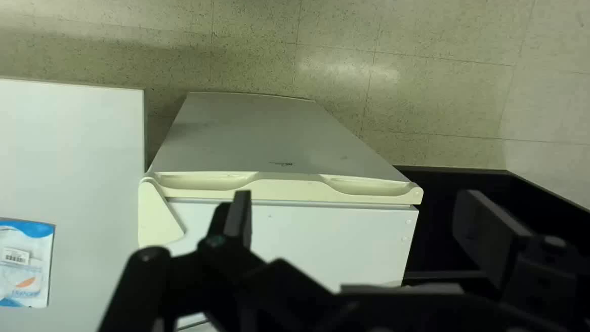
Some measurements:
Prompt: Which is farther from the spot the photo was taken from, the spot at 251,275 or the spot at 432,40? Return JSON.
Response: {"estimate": "spot at 432,40"}

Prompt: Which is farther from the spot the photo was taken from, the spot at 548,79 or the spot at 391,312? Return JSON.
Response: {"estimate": "spot at 548,79"}

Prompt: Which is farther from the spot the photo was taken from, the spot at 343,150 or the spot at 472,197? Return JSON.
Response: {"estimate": "spot at 343,150"}

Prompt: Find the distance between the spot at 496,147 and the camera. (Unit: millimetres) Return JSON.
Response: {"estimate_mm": 1733}

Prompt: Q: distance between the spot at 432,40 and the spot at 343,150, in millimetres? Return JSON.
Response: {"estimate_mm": 947}

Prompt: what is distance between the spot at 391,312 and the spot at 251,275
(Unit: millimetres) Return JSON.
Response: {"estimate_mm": 35}

